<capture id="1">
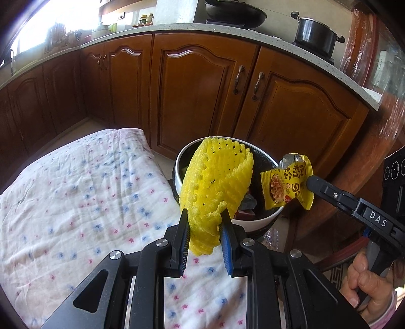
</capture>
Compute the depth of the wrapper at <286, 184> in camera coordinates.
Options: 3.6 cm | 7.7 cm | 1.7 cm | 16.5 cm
16.5 cm
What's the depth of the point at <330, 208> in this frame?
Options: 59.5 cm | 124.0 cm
59.5 cm
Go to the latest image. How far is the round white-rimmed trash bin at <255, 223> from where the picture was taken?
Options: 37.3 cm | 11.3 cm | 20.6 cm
20.6 cm
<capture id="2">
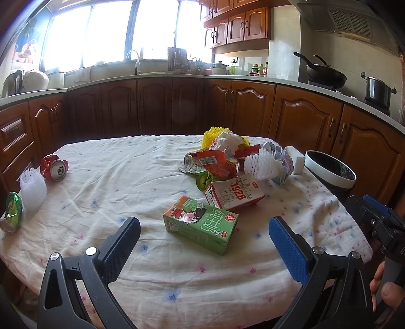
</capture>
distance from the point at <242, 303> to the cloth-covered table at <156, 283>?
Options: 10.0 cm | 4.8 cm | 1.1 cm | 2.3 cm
10.0 cm
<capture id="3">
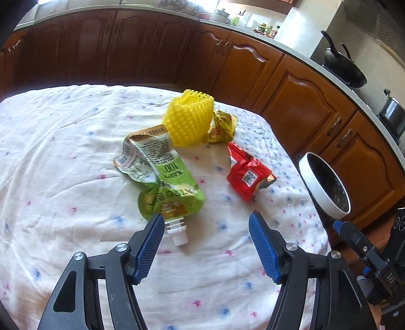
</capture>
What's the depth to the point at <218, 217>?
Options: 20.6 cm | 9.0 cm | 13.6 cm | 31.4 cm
20.6 cm
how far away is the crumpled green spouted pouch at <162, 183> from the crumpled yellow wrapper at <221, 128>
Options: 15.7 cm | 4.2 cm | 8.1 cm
15.7 cm
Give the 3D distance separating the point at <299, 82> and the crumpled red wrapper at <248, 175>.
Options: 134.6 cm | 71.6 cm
71.6 cm
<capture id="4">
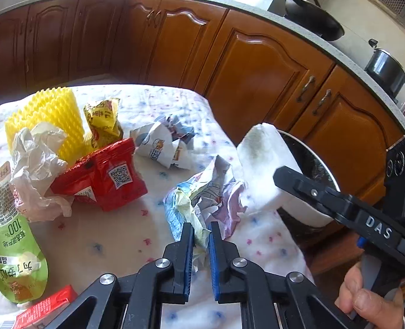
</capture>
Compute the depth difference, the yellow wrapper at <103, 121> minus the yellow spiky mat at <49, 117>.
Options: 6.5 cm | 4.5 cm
4.5 cm
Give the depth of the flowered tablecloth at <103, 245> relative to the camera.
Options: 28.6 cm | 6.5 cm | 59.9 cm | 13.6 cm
13.6 cm
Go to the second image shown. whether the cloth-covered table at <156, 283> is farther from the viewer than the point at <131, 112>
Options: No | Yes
No
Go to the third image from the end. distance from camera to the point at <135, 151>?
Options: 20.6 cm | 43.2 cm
43.2 cm
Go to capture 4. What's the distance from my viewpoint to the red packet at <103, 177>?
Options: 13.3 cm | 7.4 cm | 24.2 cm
13.3 cm
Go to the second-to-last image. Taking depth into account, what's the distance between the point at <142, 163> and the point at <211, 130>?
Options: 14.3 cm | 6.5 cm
14.3 cm
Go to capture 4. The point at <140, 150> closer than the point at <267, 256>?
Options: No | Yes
No
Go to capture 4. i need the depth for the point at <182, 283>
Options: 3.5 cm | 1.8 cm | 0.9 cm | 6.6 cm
6.6 cm
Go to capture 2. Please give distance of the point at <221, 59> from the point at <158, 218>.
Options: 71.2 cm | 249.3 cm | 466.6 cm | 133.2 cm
249.3 cm
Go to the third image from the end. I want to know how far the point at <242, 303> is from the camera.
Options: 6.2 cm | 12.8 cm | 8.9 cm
12.8 cm
